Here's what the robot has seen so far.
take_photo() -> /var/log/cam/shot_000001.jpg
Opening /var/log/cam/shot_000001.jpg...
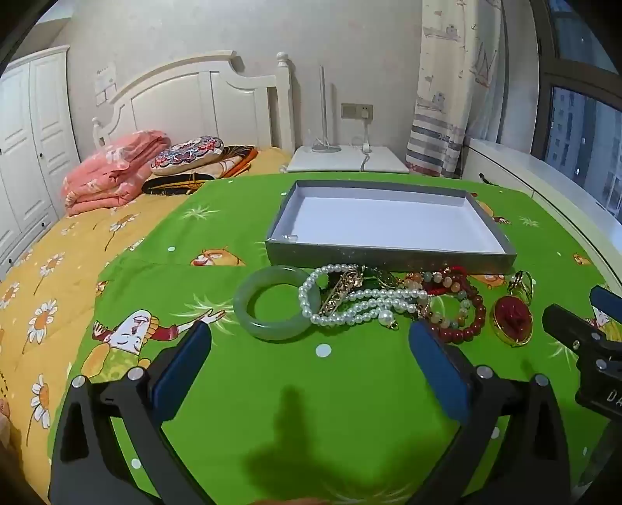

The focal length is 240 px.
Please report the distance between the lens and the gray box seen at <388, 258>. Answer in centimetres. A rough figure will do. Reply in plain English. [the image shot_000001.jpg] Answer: Roughly 23 centimeters from the viewpoint.
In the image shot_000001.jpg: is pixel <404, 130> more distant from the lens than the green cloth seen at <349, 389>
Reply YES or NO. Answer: YES
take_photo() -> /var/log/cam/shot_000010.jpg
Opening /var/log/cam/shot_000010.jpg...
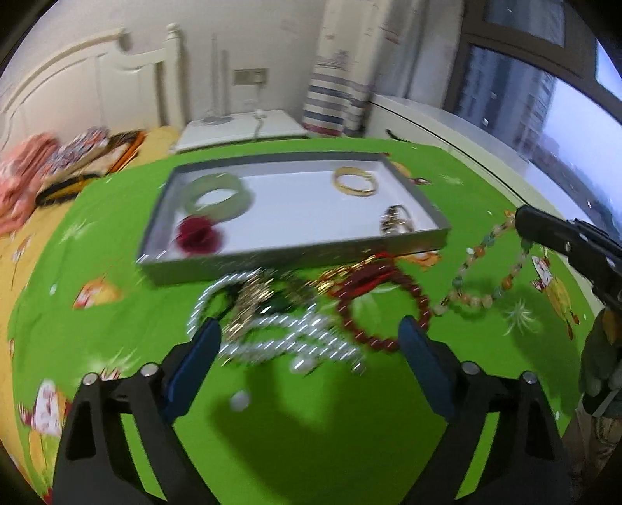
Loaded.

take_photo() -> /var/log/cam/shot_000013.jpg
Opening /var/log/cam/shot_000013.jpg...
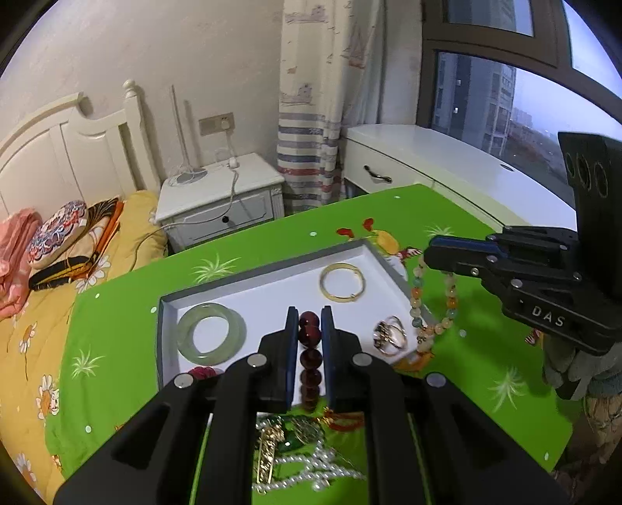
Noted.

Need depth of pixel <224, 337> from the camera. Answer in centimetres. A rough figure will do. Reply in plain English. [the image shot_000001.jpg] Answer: Depth: 19 centimeters.
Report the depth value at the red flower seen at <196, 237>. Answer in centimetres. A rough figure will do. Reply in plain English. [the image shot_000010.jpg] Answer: That's 19 centimeters.
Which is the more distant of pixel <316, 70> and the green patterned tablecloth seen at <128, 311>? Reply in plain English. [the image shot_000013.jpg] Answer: The farther one is pixel <316, 70>.
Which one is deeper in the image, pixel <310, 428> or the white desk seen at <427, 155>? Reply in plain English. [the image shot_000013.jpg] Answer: The white desk seen at <427, 155> is the more distant one.
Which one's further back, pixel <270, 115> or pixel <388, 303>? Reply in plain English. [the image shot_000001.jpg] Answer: That would be pixel <270, 115>.
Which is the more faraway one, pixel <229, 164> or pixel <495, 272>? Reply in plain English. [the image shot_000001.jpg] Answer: Pixel <229, 164> sits farther back.
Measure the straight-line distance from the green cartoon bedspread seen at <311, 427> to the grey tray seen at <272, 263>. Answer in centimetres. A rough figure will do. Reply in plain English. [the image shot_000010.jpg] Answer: Straight line: 12 centimeters.
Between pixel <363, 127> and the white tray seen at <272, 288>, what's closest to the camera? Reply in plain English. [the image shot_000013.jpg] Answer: The white tray seen at <272, 288> is the nearer one.
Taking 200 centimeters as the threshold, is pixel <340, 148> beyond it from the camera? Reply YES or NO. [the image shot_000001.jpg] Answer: NO
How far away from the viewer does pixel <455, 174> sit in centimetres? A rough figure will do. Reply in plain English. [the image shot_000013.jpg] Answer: About 45 centimeters.
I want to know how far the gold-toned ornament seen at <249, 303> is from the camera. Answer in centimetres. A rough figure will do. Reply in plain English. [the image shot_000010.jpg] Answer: About 17 centimeters.
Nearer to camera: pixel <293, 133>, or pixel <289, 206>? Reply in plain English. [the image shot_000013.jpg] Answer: I'd say pixel <293, 133>.
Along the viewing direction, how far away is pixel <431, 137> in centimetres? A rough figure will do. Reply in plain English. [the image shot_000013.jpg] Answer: Its depth is about 71 centimeters.
